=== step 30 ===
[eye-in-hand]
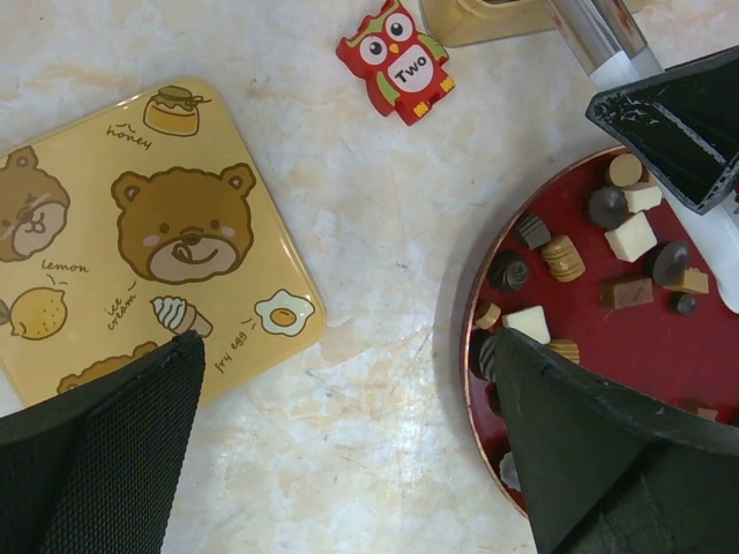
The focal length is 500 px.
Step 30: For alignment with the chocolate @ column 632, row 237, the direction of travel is right.
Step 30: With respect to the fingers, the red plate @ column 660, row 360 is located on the right.
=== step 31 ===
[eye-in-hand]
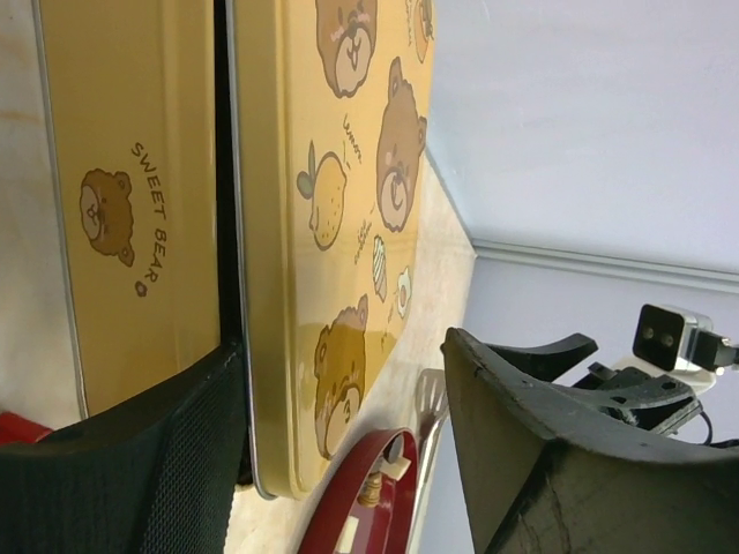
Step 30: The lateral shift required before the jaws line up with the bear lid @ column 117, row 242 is 13.6 cm to the left.
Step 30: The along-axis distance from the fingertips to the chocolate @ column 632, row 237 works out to 17.0 cm.
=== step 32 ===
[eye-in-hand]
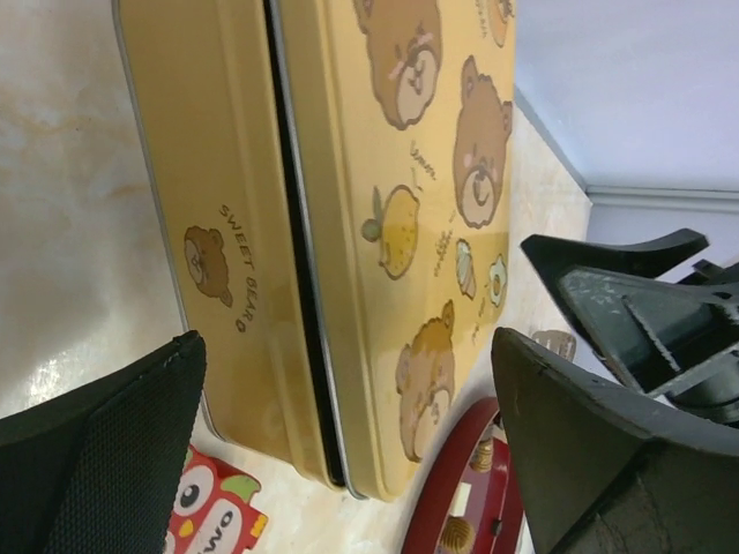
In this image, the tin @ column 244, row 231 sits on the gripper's left.
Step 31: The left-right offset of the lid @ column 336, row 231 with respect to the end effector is 0.4 cm to the left.
